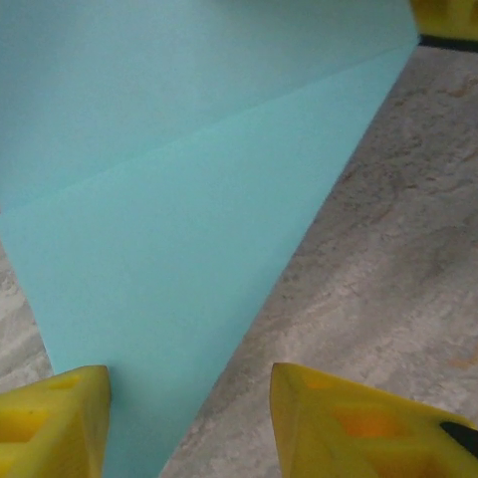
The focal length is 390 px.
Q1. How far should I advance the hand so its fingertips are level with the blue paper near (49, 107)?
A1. 4.6 cm

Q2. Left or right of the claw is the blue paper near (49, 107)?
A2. left

